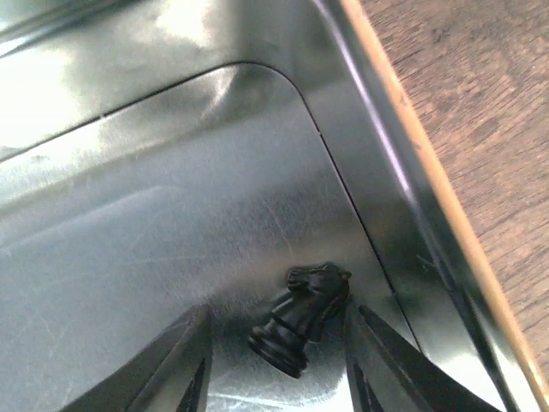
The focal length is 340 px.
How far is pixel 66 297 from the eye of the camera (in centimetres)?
9.9

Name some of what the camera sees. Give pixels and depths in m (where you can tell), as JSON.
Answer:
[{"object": "black knight", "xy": [305, 318], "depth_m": 0.097}, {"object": "yellow tin", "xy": [387, 172]}]

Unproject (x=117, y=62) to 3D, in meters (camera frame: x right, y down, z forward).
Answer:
(-0.036, -0.034, 0.078)

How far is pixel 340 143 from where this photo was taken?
8.8cm

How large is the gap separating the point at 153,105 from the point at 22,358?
84 mm

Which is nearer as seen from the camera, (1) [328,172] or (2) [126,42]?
(2) [126,42]

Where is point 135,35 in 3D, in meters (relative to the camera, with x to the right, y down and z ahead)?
(-0.030, -0.037, 0.072)

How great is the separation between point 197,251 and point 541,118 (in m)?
0.119

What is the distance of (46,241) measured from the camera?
0.100 m

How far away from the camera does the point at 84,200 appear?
10.1 cm

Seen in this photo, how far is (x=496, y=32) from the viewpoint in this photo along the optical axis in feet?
0.360

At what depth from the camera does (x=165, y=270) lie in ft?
0.329

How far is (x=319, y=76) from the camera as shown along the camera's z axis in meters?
0.078

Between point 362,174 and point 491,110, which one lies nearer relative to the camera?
point 362,174

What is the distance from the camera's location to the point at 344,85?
2.61 inches

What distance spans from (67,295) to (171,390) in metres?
0.058

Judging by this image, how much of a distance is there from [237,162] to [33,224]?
0.064 meters
